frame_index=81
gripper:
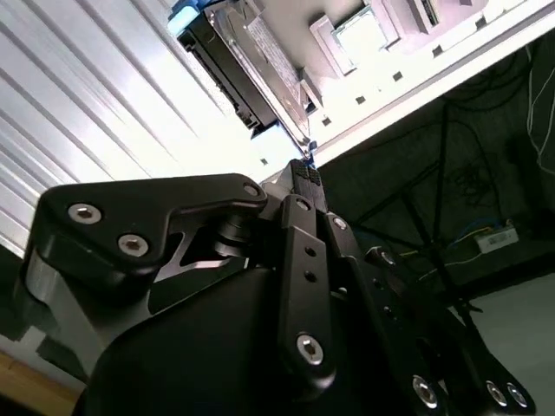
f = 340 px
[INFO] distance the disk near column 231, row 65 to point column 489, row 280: 176 centimeters
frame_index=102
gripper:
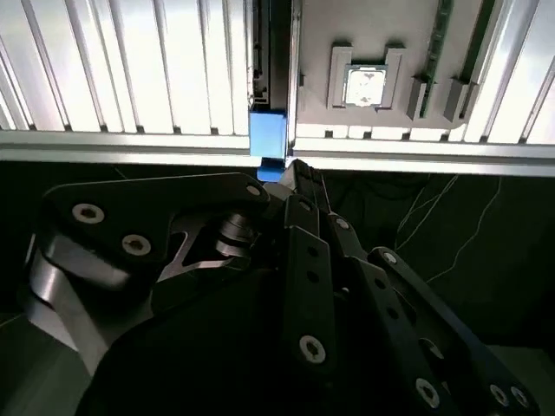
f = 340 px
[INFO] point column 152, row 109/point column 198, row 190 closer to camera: Point column 198, row 190
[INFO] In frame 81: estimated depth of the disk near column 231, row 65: 18 centimeters
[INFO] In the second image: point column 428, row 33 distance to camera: 29 centimeters
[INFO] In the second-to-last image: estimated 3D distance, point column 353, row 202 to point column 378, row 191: 11 centimeters
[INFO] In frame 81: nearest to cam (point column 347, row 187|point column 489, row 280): Point column 347, row 187
